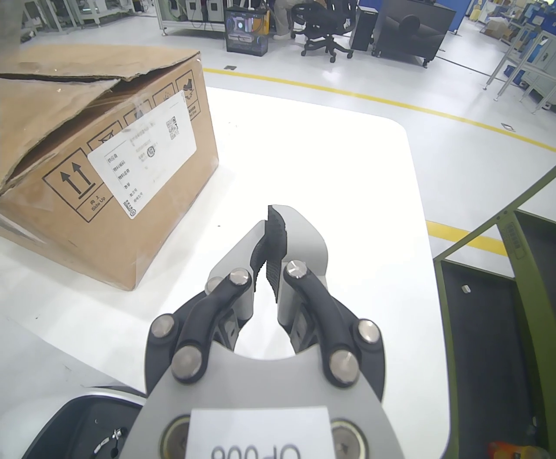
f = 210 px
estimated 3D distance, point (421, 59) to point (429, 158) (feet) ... 8
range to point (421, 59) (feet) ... 9
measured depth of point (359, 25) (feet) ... 8
